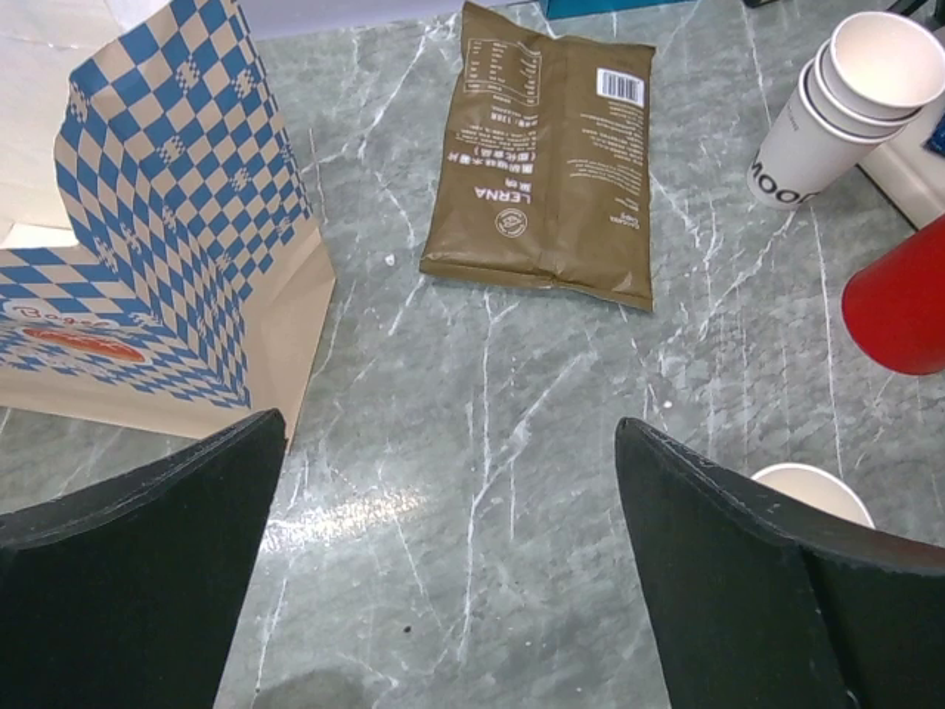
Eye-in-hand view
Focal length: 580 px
Q: Is the cup near (812, 486) less than 0.4m from where the fingers end? True or false?
A: true
Q: Is the brown coffee pouch near (542, 198) less than 0.8m from where the fingers end? True or false?
A: true
